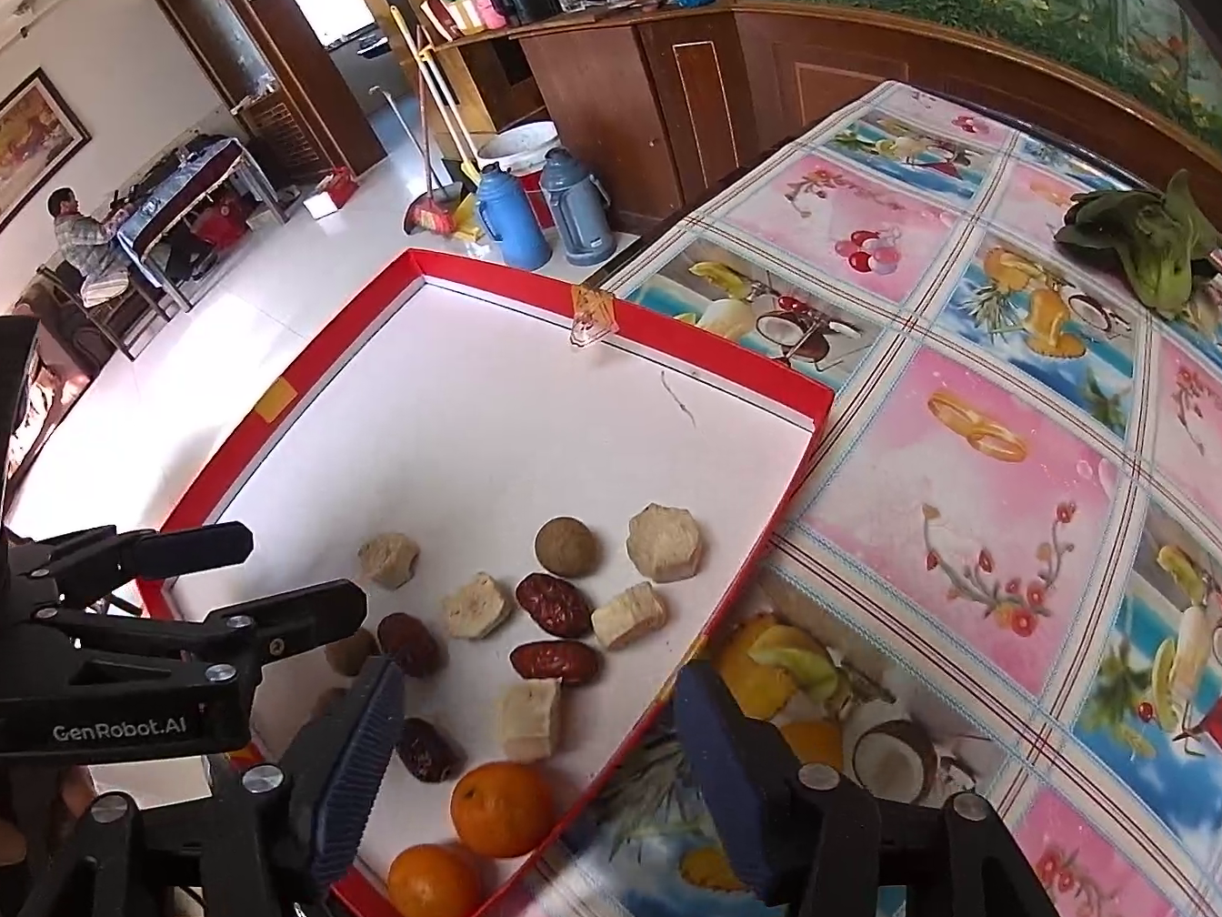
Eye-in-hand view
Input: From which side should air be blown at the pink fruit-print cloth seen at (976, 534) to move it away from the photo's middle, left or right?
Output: Left.
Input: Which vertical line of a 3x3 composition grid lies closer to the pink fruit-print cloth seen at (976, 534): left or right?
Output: Right.
